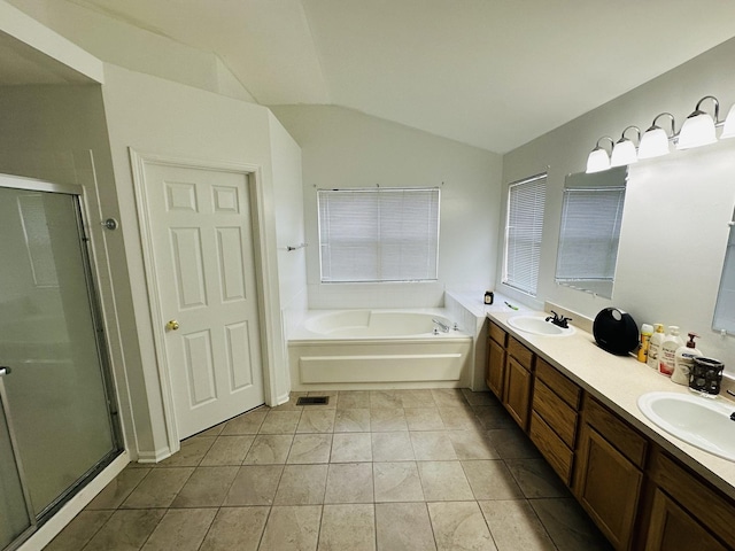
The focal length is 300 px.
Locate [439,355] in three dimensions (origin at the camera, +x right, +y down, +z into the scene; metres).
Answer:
(0.68, 0.76, 2.84)

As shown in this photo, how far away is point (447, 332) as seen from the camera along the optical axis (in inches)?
117

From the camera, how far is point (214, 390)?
2324 millimetres

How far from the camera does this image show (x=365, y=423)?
2.41 m

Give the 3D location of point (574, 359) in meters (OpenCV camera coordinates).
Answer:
(1.18, 0.48, 1.69)

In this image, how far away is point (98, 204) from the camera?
1.78 m

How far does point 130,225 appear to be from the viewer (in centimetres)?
183

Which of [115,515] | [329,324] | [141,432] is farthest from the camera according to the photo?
[329,324]

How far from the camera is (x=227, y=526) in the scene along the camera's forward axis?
159 cm

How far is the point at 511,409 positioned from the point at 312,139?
10.8 feet

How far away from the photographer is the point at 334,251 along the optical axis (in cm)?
366

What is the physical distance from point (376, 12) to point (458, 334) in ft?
8.28

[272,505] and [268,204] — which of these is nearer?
[272,505]

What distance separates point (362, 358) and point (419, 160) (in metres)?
2.33

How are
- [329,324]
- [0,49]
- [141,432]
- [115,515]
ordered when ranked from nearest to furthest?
[0,49] < [115,515] < [141,432] < [329,324]

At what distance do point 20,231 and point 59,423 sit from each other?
1.13 meters

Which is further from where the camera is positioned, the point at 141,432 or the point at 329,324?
the point at 329,324

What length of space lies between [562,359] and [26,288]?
3.01 meters

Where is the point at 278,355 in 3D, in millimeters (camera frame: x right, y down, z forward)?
(-770, 690, 2582)

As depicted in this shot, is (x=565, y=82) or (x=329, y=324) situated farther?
(x=329, y=324)

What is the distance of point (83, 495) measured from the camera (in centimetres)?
170

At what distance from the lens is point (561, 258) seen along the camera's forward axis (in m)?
2.46

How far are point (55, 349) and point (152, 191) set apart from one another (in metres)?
1.09
